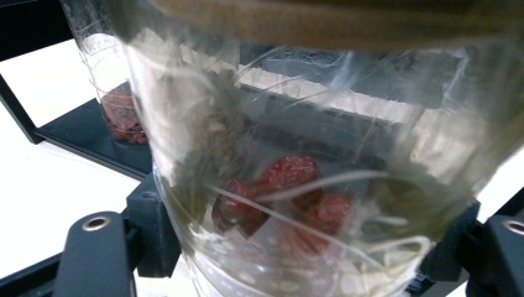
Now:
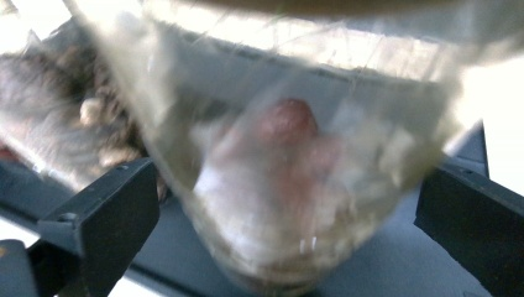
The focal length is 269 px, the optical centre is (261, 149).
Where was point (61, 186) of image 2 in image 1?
[151, 156]
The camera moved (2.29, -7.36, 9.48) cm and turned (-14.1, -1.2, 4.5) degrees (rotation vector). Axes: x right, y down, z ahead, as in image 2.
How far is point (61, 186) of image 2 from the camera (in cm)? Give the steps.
Same point in image 1: (151, 156)
Lens distortion: small
Corrected for the turn = (151, 156) rotated by (14.1, 1.2, -4.5) degrees = (154, 98)
Disparity in x = 154 - 61 = 93 px
Pixels from centre = 154 - 261 = -107 px
Depth = (focal length * move right - pixels from centre * move ahead) / disparity = (269 * 2.29 - (-107) * 9.48) / 93 = (616.01 - (-1014.36)) / 93 = 1630.37 / 93 = 17.5 cm
